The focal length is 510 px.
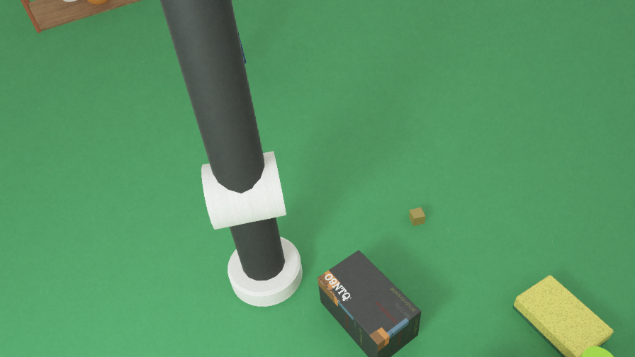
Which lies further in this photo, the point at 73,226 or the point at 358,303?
the point at 73,226

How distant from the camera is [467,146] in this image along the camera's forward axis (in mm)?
915

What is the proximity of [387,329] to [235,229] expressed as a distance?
8.75 inches

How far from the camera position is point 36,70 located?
1.210 meters

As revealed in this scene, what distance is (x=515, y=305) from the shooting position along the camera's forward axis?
2.227 ft

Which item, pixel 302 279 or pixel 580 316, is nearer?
pixel 580 316

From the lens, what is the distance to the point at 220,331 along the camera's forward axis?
0.697 meters

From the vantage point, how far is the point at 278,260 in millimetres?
696

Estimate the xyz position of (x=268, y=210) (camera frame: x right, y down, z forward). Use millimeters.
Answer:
(-58, 37, 594)

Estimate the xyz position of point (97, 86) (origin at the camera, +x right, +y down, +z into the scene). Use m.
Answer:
(-0.496, -0.208, 1.143)

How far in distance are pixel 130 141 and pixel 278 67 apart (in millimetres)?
360

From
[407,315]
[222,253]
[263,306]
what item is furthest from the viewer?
[222,253]

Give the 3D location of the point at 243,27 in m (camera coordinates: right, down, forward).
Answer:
(-0.186, -0.379, 1.277)

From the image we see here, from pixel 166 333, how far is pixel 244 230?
0.204 m

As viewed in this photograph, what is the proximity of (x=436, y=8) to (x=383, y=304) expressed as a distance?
2.930ft

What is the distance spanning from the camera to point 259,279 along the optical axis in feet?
2.316

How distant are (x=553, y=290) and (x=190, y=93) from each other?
0.524 metres

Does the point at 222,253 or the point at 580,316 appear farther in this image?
the point at 222,253

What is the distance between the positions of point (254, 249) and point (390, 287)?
18.2cm

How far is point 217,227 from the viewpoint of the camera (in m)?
0.602

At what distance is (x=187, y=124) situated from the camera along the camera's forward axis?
3.353 feet

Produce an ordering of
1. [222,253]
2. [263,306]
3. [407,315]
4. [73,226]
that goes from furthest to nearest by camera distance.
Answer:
[73,226] > [222,253] > [263,306] > [407,315]

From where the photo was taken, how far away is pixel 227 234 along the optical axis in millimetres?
815
